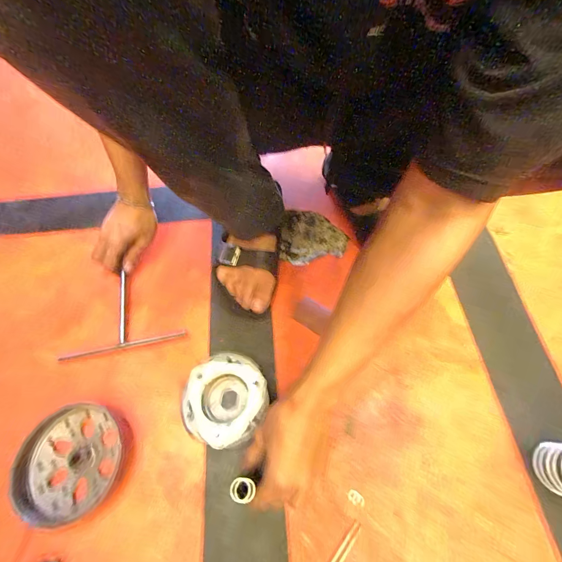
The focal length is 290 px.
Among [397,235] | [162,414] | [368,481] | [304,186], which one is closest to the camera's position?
[397,235]

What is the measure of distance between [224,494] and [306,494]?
0.106m

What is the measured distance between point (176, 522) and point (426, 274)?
412 millimetres

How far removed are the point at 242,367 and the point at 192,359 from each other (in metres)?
0.090

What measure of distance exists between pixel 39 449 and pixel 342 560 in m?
0.411

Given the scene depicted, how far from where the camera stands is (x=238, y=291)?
46.1cm

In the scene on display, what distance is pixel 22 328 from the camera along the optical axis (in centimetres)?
49.9

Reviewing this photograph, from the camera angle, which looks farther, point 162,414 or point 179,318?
point 179,318

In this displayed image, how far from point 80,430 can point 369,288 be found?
17.19 inches

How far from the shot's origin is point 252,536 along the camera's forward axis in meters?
0.356

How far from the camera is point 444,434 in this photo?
1.290 ft

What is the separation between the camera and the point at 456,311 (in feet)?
1.479

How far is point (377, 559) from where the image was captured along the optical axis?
33.8cm

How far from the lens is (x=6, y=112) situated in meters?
0.853

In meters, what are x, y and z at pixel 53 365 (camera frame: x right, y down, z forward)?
(-0.355, 0.132, 0.453)

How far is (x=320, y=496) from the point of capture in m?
0.366

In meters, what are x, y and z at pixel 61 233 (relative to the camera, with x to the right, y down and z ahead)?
(-0.429, -0.094, 0.570)

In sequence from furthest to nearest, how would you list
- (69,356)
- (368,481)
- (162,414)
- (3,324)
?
(3,324), (69,356), (162,414), (368,481)

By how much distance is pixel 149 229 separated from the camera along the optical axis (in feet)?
1.587

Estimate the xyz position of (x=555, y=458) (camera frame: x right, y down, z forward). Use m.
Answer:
(0.332, 0.214, 0.352)

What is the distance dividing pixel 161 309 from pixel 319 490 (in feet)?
1.157

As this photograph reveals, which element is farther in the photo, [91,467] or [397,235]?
[91,467]

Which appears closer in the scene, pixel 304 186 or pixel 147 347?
pixel 147 347
